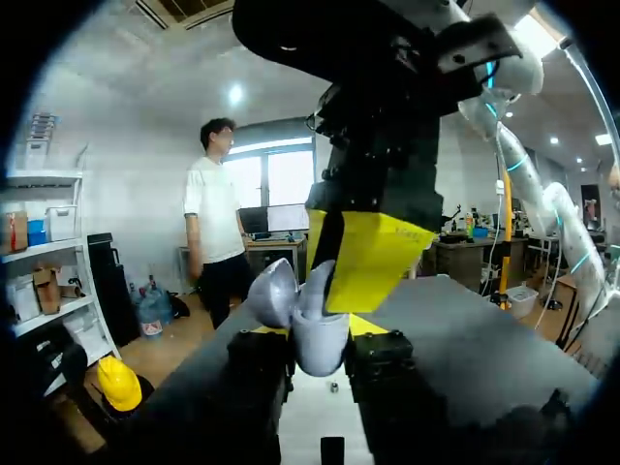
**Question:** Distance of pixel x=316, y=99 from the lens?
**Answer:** 229.4 centimeters

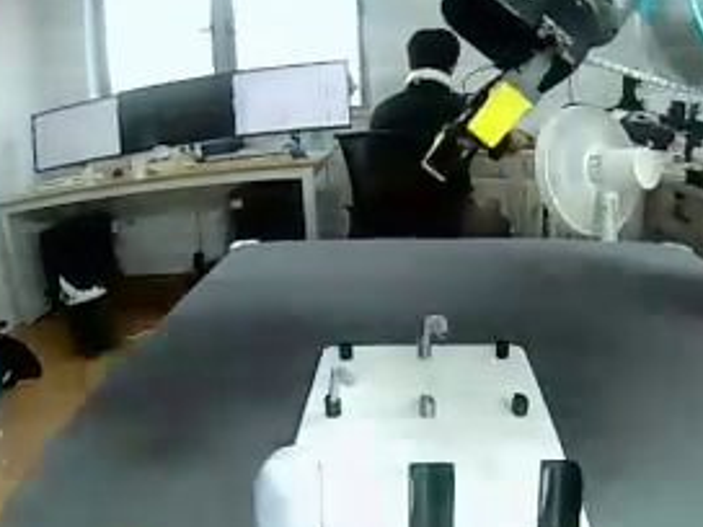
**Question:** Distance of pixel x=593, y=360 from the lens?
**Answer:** 39.7 centimeters

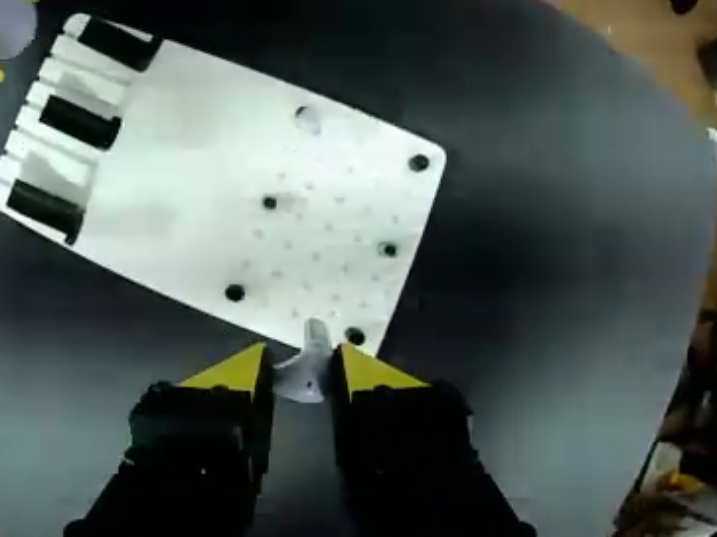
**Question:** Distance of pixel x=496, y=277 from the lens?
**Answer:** 30.0 centimeters

